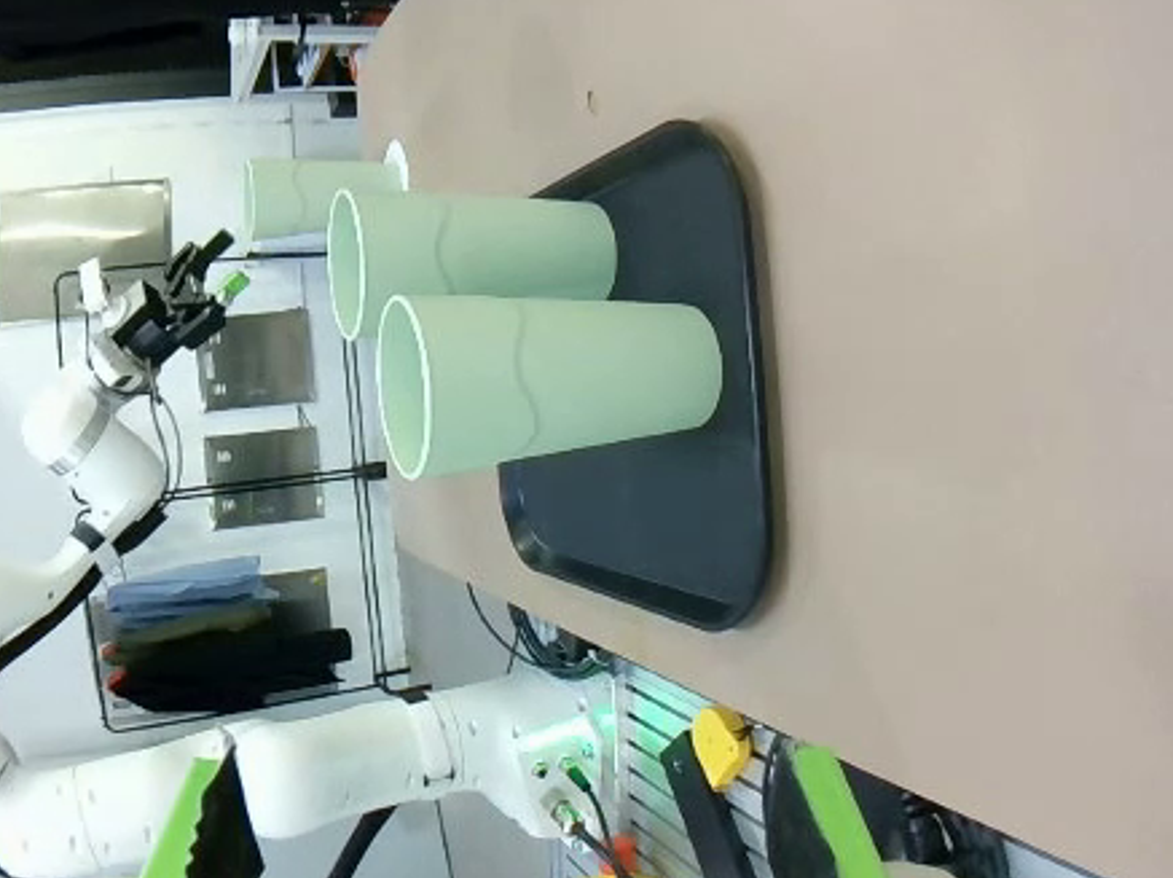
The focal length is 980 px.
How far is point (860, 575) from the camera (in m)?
0.400
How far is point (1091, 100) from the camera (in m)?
0.253
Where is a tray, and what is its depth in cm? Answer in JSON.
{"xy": [656, 524], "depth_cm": 55.9}
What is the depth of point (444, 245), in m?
0.522
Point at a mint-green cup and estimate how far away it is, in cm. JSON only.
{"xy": [489, 382], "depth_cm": 42.5}
